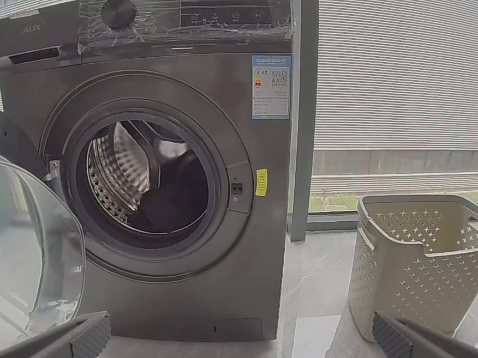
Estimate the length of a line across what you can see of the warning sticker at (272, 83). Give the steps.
Actual span ≈ 11.0 cm
Edge pixels: (272, 55), (272, 118)
Span in pixels = 118 − 55 = 63 px
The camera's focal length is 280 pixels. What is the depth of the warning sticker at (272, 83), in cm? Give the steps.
Depth = focal length × actual span ÷ span in pixels = 280 × 11.0 ÷ 63 = 48.9 cm
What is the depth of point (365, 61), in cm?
100.4
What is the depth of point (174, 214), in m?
0.65
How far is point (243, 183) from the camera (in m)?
0.54
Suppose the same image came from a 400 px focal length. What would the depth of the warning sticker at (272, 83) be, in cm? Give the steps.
Depth = focal length × actual span ÷ span in pixels = 400 × 11.0 ÷ 63 = 69.8 cm
